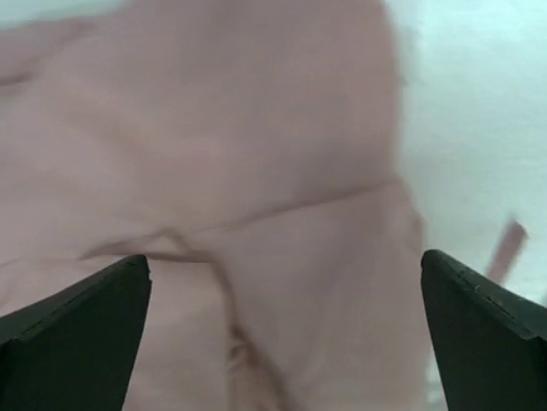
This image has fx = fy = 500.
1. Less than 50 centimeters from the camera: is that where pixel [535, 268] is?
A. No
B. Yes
B. Yes
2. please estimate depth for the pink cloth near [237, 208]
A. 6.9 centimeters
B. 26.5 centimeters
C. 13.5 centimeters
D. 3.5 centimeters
B. 26.5 centimeters
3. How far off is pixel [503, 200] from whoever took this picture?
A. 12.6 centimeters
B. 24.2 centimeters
B. 24.2 centimeters
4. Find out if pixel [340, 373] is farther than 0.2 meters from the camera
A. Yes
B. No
A. Yes
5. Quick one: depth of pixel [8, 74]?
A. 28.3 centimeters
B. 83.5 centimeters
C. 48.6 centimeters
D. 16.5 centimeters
A. 28.3 centimeters
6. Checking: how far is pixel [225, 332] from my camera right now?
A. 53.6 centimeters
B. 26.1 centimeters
B. 26.1 centimeters
